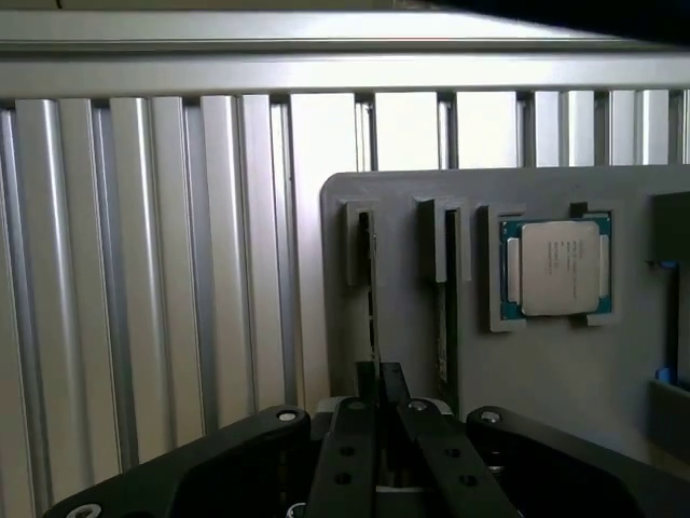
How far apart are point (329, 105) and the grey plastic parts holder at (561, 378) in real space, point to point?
Around 0.175 meters
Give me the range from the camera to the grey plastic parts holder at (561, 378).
Around 0.209 meters
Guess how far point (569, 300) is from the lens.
Around 0.192 meters
